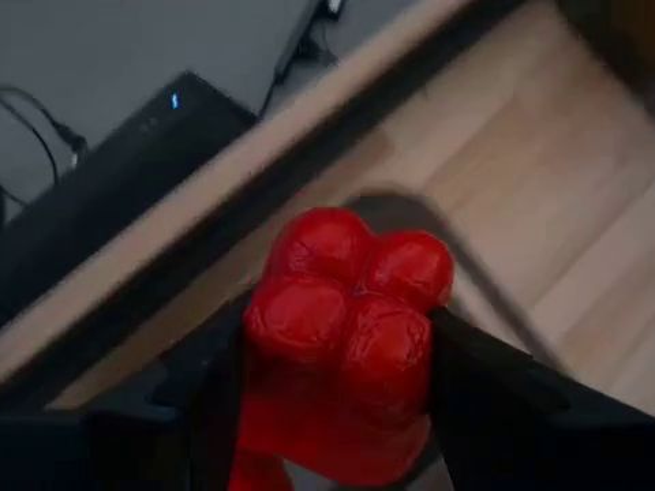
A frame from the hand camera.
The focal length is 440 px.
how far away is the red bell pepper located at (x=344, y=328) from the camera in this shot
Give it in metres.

0.090 metres

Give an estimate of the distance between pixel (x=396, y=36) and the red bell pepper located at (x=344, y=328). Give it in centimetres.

20.1 centimetres

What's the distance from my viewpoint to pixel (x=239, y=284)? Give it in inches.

8.9 inches

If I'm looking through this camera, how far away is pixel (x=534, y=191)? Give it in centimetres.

25.9 centimetres

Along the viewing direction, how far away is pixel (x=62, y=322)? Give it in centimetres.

19.7 centimetres

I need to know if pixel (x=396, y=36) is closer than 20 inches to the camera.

Yes

